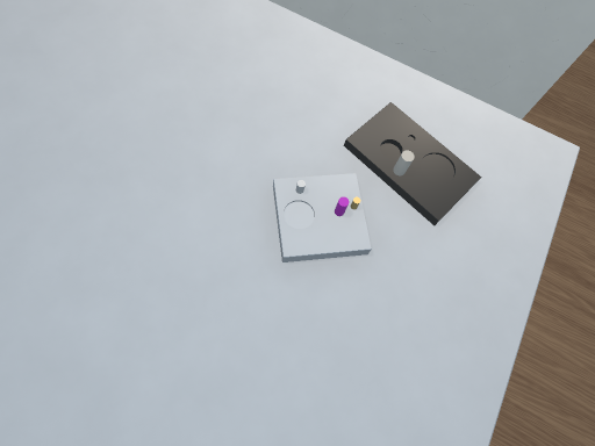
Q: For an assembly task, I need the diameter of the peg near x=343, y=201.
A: roughly 12 mm
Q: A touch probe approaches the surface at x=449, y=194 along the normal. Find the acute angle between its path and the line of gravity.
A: roughly 0 degrees
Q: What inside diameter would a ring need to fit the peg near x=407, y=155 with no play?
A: roughly 16 mm
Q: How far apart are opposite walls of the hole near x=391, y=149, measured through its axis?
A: roughly 30 mm
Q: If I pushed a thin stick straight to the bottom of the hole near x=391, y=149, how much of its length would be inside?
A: roughly 10 mm
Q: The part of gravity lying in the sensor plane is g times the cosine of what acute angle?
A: roughly 66 degrees
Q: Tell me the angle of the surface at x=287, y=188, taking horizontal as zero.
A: roughly 0 degrees
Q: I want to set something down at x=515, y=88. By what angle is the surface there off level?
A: roughly 90 degrees
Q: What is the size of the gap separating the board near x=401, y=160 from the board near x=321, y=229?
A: roughly 29 mm
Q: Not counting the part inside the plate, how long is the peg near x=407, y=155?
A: roughly 34 mm
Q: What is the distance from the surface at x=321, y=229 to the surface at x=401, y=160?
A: roughly 127 mm
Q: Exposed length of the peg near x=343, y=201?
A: roughly 27 mm
